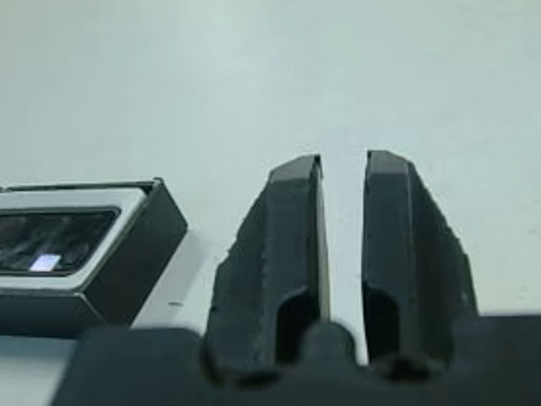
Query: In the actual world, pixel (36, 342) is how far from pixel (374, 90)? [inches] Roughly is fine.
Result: 6 inches.
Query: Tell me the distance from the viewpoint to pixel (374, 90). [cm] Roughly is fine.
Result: 24 centimetres.
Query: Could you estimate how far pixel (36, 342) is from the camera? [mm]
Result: 190 millimetres.
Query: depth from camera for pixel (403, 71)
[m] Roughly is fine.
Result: 0.24 metres.
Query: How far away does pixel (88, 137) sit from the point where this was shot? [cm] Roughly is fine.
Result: 29 centimetres.
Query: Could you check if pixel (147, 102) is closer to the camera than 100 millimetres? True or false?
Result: False.
